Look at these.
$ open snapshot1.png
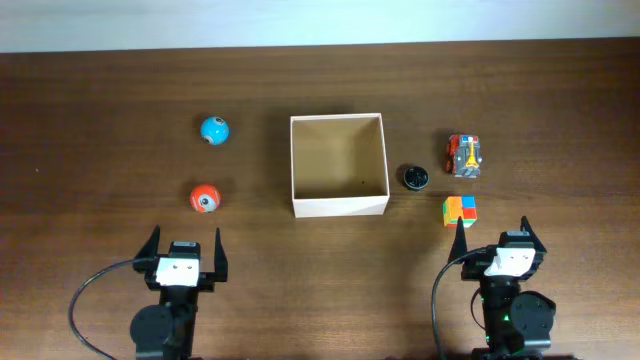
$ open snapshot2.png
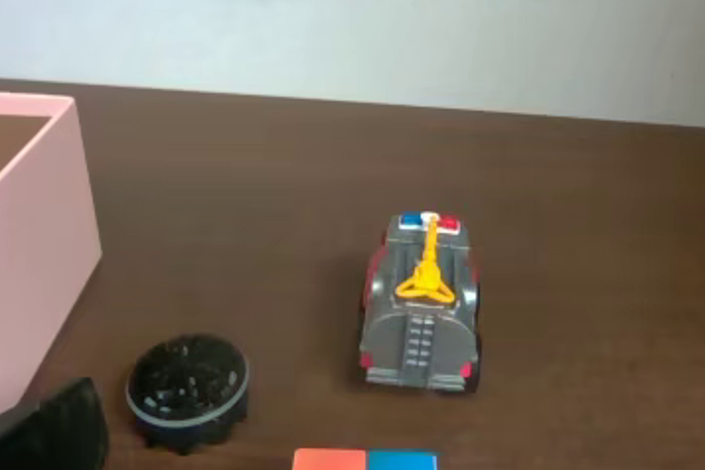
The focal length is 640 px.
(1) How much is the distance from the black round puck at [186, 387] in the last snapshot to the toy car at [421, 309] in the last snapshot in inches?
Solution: Approx. 4.3 inches.
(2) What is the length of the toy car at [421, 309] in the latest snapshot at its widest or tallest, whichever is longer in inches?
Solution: Approx. 3.2 inches.
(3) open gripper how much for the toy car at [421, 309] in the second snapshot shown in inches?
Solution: Approx. 1.9 inches.
